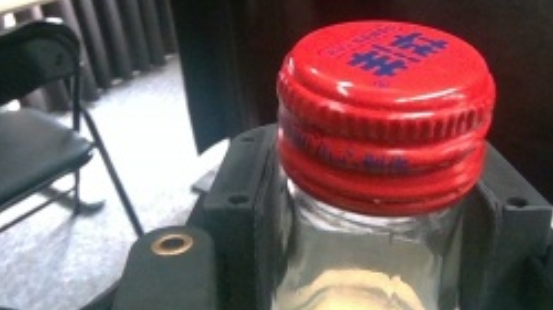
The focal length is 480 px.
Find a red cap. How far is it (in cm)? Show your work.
Position in the image: (385, 89)
Endpoints: (279, 119), (489, 119)
Size in pixels = 489 - 279 = 210 px
Actual size ≈ 3.3 cm
Depth = focal length × actual size / size in pixels = 480 × 3.3 / 210 = 7.5 cm
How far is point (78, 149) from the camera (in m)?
1.181
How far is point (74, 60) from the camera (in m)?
1.074
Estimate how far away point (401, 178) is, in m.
0.072
